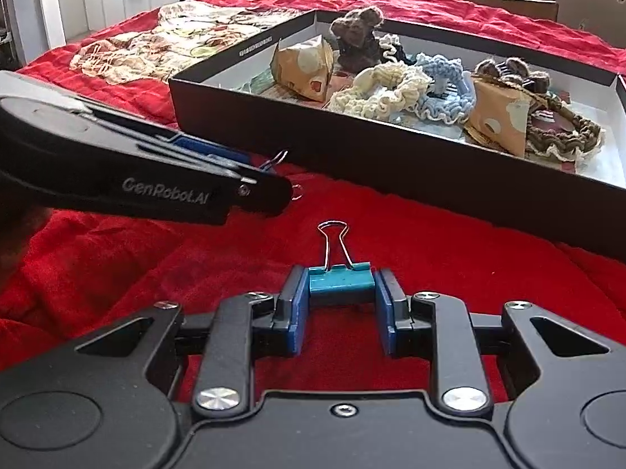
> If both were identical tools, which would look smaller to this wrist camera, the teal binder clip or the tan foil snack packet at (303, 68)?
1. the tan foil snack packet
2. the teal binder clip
1.
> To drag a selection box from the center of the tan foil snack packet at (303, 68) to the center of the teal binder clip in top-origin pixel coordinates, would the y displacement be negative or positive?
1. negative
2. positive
2.
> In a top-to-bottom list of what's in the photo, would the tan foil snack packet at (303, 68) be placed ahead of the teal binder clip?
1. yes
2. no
1.
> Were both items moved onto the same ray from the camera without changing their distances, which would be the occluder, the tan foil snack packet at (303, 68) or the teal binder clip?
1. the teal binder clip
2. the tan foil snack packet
1.
